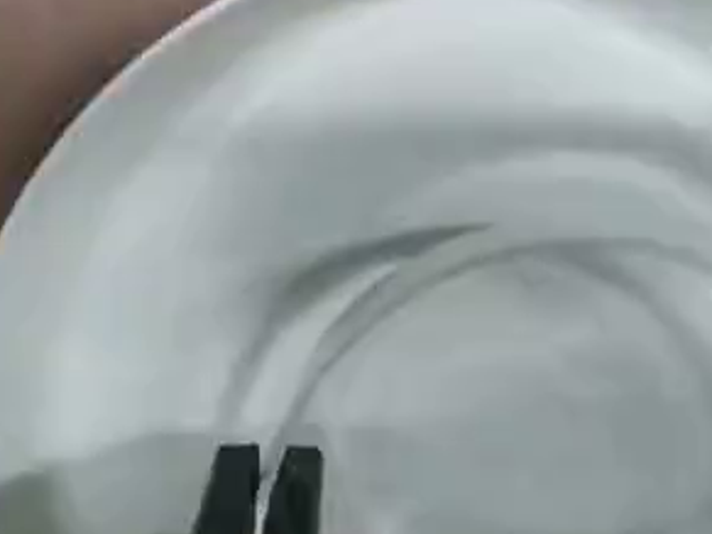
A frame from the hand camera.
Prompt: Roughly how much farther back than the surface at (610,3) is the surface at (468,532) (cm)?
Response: 2.5

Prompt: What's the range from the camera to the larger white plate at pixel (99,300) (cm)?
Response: 16.3

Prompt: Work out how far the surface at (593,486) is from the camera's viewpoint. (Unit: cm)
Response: 17.9

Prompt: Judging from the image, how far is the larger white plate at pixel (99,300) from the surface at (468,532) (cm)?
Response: 8.0

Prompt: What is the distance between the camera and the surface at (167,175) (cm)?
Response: 16.0

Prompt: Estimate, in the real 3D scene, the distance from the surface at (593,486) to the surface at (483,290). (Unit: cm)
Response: 4.3

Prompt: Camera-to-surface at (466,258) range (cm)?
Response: 16.7

